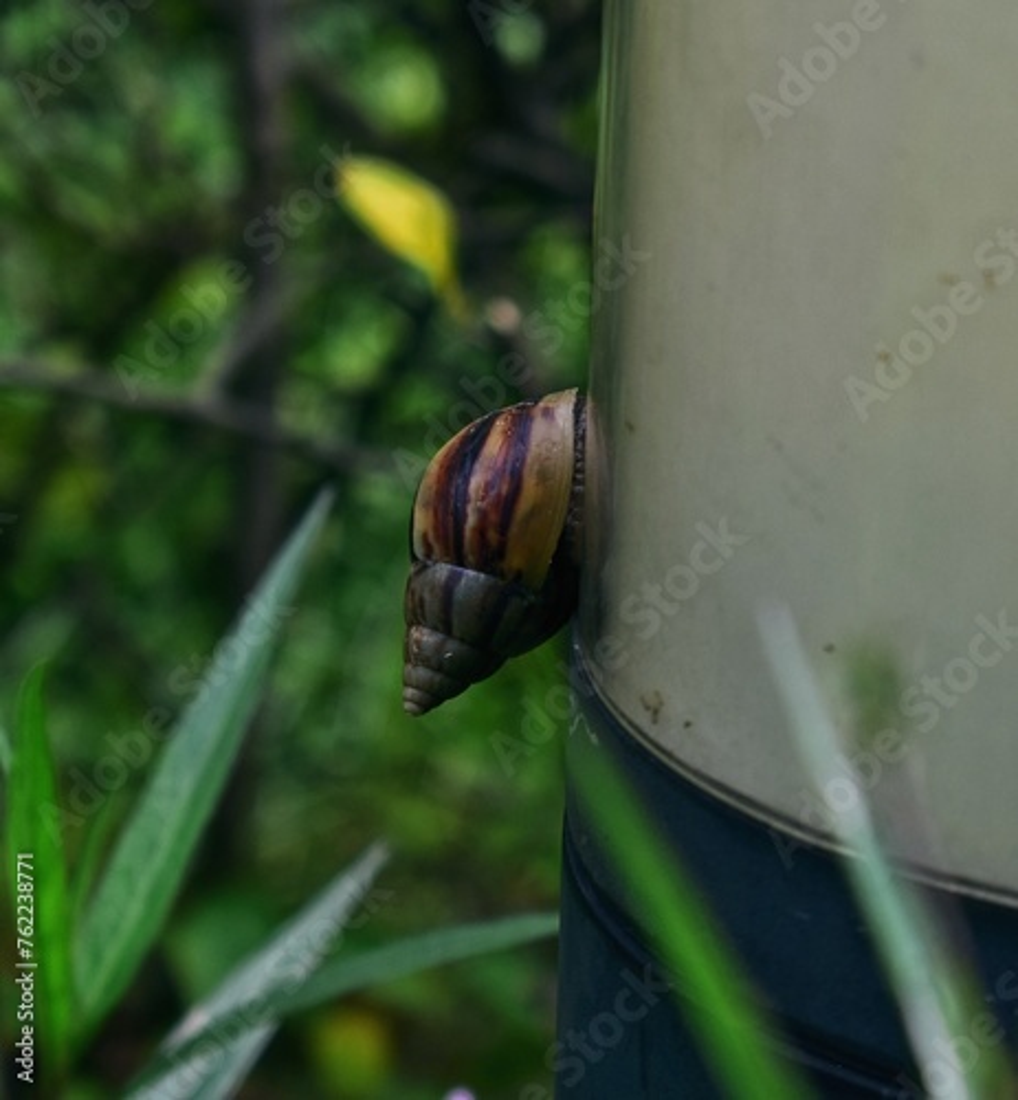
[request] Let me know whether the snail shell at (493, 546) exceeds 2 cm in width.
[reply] Yes.
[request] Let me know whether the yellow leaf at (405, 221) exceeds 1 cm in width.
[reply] Yes.
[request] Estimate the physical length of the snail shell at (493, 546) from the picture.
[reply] Roughly 6.6 cm.
